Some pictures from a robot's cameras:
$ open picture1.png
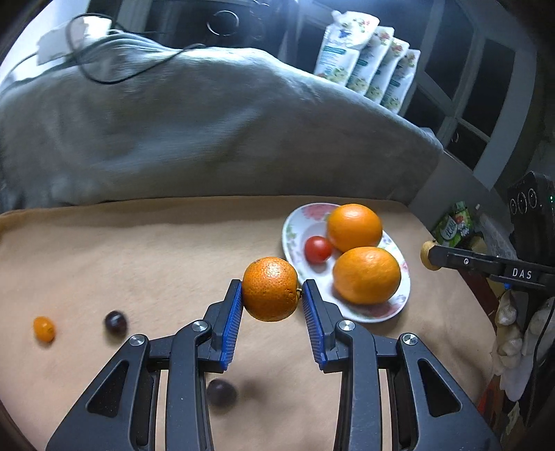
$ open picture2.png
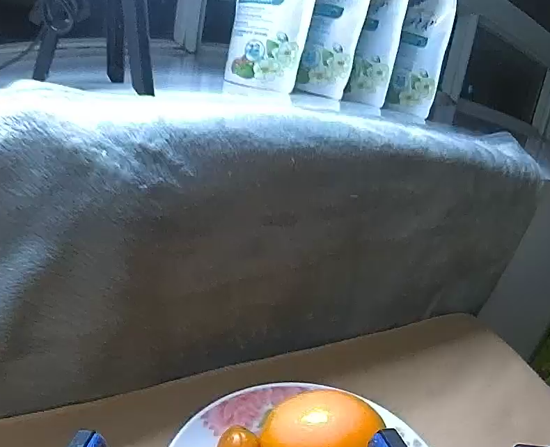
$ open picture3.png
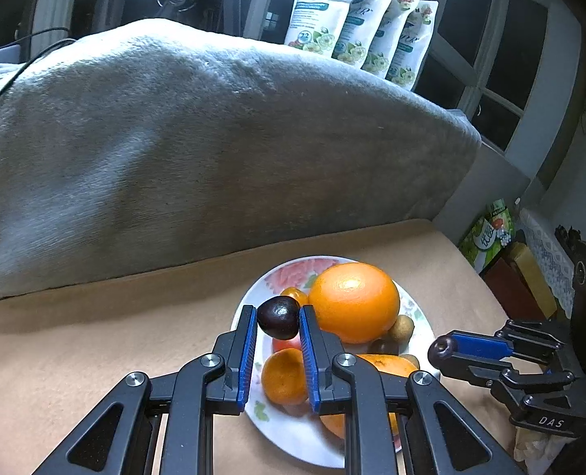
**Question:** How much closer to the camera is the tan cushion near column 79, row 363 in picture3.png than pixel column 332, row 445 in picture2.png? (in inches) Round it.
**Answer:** 3 inches

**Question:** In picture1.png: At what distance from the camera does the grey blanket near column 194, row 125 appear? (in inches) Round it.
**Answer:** around 7 inches

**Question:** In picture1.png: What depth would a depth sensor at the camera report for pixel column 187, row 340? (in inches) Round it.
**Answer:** around 3 inches

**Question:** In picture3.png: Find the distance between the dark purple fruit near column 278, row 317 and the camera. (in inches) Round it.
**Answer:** around 4 inches

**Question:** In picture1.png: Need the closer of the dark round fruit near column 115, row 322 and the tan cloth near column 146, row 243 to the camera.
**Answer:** the dark round fruit

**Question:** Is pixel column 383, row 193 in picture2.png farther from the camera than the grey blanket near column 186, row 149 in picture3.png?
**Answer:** yes

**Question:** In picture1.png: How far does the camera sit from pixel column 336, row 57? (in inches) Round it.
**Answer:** around 13 inches

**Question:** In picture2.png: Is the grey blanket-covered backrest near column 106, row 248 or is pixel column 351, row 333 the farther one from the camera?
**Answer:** pixel column 351, row 333

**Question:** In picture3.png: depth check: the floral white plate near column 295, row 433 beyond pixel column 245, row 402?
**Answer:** yes

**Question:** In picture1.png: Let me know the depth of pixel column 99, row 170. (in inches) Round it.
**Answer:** around 7 inches

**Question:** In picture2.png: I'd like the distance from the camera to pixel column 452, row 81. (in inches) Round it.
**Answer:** around 52 inches

